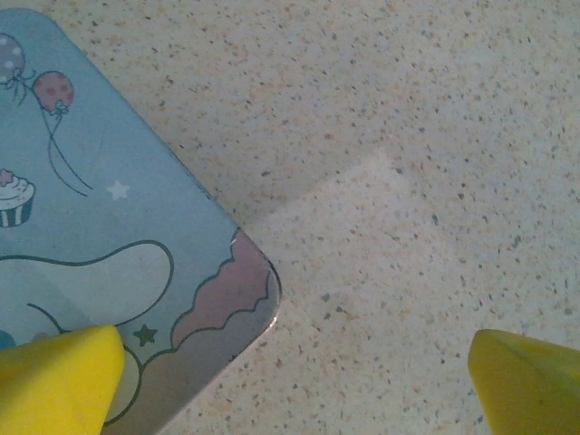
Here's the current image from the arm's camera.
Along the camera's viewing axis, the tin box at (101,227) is 10 cm out.
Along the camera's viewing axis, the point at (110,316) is 10 cm out.
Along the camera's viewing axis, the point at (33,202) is 10 cm out.
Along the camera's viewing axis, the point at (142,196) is 10 cm out.
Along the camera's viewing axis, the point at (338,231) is 18 cm out.
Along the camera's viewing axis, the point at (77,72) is 11 cm out.
